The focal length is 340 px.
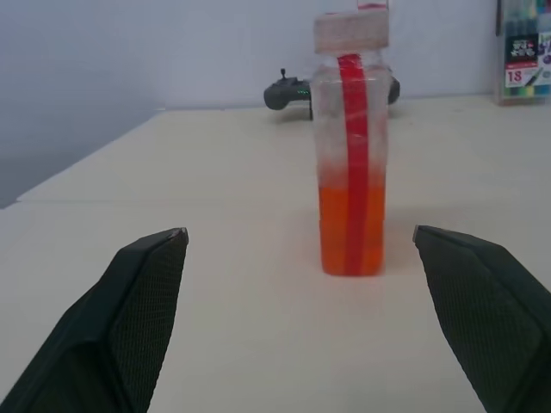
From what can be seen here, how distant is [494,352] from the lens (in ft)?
0.219

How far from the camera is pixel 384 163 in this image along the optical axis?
0.643 ft

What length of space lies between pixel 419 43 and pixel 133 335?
64.8 centimetres

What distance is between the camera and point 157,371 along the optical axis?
77 mm

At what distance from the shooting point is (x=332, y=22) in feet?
0.547

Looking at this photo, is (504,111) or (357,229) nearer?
(357,229)

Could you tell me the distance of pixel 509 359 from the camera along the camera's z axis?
0.063m

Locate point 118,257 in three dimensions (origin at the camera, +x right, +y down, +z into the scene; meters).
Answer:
(-0.035, 0.011, 0.075)

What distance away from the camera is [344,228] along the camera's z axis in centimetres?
21.4

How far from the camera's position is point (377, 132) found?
18.4 cm

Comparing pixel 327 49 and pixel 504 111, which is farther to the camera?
pixel 504 111

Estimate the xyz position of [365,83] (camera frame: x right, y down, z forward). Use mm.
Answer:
(45, -63, 171)

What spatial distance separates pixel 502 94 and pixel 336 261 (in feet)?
1.512

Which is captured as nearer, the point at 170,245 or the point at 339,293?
the point at 170,245

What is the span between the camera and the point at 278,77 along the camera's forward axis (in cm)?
63.8

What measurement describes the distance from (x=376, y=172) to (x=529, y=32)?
486mm

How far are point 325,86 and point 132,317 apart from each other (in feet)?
0.489

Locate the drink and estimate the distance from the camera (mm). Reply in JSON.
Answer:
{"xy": [349, 227], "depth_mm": 213}
